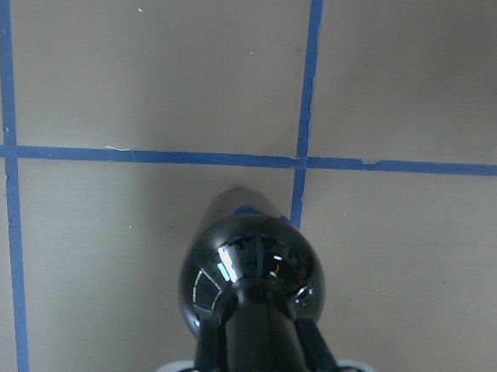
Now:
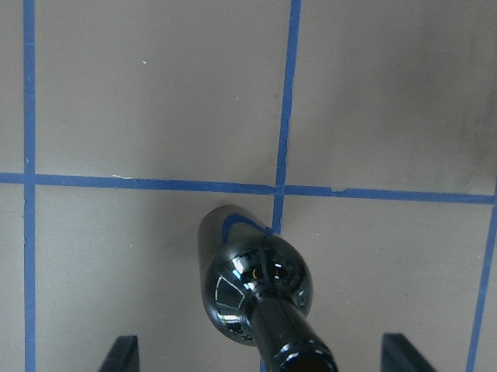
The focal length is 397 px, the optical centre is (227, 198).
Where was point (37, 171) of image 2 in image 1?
[19, 143]
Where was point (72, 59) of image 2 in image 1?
[53, 7]
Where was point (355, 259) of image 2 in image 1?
[387, 242]
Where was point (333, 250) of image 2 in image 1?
[362, 232]
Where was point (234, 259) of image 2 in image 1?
moved
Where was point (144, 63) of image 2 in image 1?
[139, 10]
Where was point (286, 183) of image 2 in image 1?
[309, 154]
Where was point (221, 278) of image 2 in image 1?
moved
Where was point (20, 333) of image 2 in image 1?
[9, 324]
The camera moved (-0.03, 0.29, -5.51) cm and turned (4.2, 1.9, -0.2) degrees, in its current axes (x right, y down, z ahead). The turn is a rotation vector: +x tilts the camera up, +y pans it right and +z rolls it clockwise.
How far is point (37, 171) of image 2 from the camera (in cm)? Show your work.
Match in image 1: (19, 143)
Lens distortion: small
Without the rotation = (19, 143) rotated by (-4.2, -1.9, 0.2) degrees = (4, 171)
Parallax in x = 4 - 37 = -33 px
Pixels from centre = 4 - 227 = -223 px
Depth = (focal length × move right - pixels from centre × move ahead) / parallax = (397 × (-0.03) - (-223) × (-5.51)) / (-33) = (-11.91 - 1228.73) / (-33) = -1240.64 / (-33) = 37.6 cm
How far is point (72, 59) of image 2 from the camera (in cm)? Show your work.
Match in image 1: (53, 7)
Lens distortion: small
Without the rotation = (53, 7) rotated by (-4.2, -1.9, 0.2) degrees = (44, 39)
Parallax in x = 44 - 72 = -28 px
Pixels from centre = 44 - 227 = -183 px
Depth = (focal length × move right - pixels from centre × move ahead) / parallax = (397 × (-0.03) - (-183) × (-5.51)) / (-28) = (-11.91 - 1008.33) / (-28) = -1020.24 / (-28) = 36.4 cm
